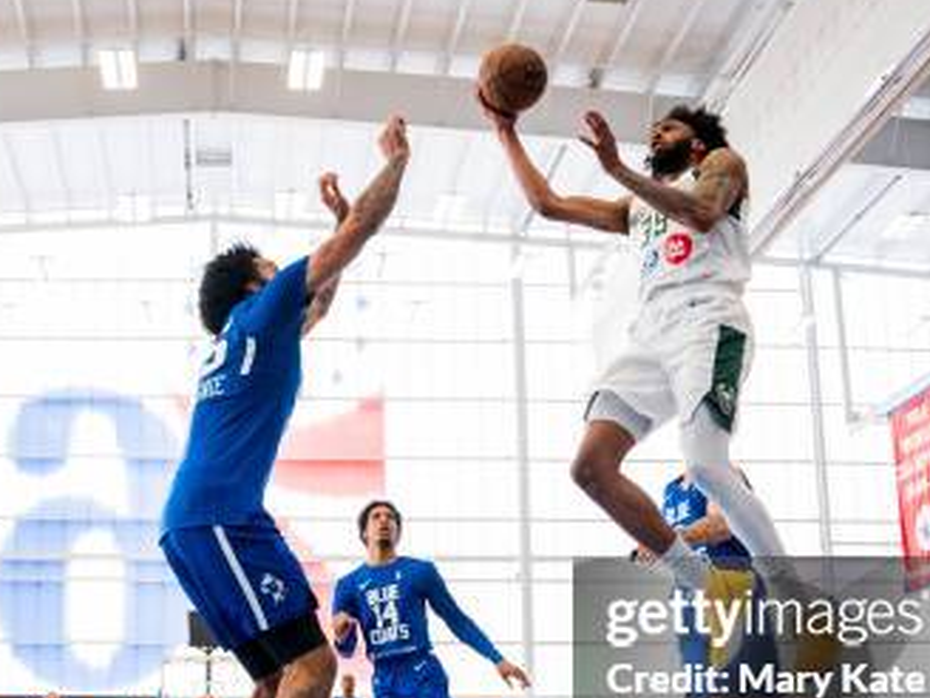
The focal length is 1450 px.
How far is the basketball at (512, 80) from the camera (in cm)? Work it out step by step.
Opposite edges: (513, 42), (513, 118)
True size ≈ 27.2 cm
Size in the image = 118 − 42 = 76 px
Distance = focal length × true size ÷ size in the image = 1450 × 27.2 ÷ 76 = 518.9 cm
